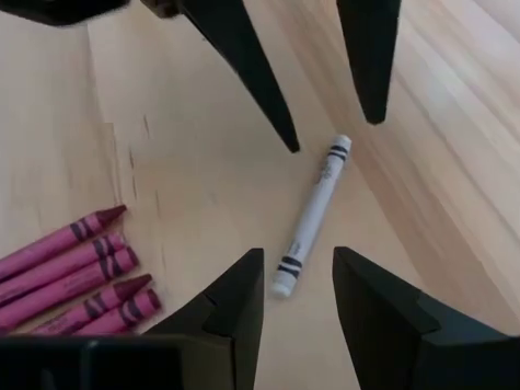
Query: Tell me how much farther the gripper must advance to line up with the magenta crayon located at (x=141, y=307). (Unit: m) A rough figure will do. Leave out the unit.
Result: 0.01
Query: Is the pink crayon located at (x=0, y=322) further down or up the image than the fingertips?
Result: down
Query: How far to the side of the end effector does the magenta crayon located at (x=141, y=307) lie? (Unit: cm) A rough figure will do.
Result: 6 to the left
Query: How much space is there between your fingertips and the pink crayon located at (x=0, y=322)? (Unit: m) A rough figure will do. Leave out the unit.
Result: 0.11
